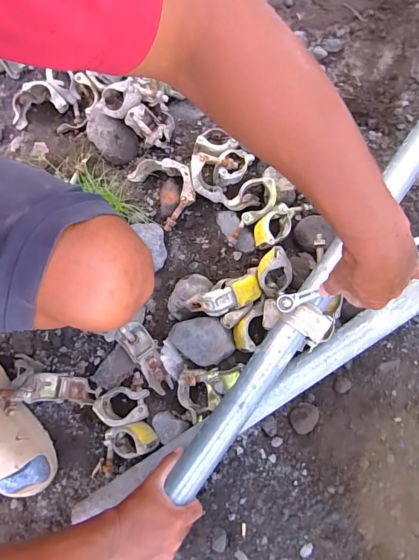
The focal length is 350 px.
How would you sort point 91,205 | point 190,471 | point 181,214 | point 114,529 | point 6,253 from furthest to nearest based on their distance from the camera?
point 181,214
point 190,471
point 114,529
point 91,205
point 6,253

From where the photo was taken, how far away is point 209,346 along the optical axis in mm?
577

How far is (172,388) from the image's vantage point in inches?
23.06

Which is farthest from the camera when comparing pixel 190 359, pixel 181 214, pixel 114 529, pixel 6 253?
pixel 181 214

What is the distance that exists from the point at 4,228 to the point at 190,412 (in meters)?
0.40

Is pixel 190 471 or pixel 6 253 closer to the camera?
pixel 6 253

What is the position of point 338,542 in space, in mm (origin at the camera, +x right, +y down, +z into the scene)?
(189, 386, 508)

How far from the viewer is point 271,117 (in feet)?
0.81

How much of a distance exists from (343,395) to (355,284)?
285 mm

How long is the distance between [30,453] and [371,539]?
54.0 centimetres

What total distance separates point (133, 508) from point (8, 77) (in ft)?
2.92

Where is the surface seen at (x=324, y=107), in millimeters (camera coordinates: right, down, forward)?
(84, -125, 252)

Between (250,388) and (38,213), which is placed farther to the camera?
(250,388)

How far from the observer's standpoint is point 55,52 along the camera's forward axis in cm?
18.8

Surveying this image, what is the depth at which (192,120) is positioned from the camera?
0.69m

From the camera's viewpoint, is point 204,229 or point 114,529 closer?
point 114,529

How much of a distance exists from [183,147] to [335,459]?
61.1 cm

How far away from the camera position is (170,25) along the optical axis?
0.663 feet

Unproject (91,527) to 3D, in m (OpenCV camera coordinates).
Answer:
(-0.141, 0.294, 0.412)

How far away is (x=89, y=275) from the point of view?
11.80 inches

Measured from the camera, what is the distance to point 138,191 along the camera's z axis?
657 mm

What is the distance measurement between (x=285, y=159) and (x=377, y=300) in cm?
21.1

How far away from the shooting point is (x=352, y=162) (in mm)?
272
